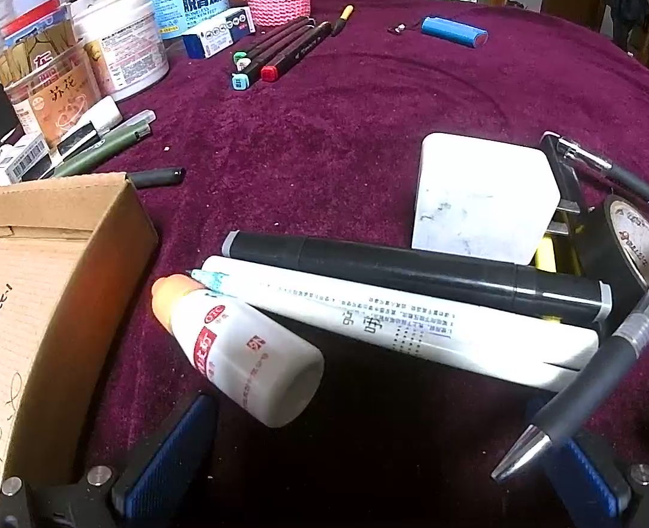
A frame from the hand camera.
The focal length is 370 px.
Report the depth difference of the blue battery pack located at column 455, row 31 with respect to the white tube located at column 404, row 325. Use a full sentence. The blue battery pack located at column 455, row 31 sits deeper in the scene than the white tube located at column 404, row 325, by 20.3 centimeters.
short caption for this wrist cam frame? Stationery scattered on purple cloth
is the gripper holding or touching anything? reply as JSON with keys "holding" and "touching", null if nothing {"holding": null, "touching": null}
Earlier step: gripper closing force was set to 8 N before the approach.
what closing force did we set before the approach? 8 N
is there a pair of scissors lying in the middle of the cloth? No, none there
